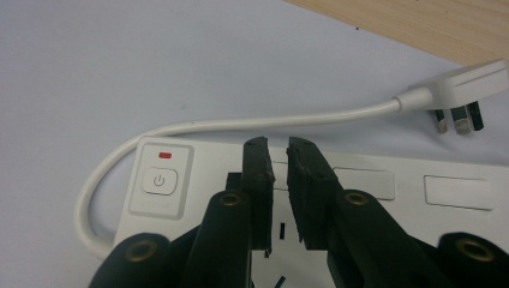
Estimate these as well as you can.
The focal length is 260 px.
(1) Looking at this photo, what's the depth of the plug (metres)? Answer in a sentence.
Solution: The z-distance from the camera to the plug is 0.13 metres.
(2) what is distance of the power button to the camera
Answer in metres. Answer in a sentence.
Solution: The power button has a depth from the camera of 0.13 metres.
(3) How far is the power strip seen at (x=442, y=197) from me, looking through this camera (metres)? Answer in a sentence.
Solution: The estimated depth of the power strip seen at (x=442, y=197) from the camera is 0.12 metres.
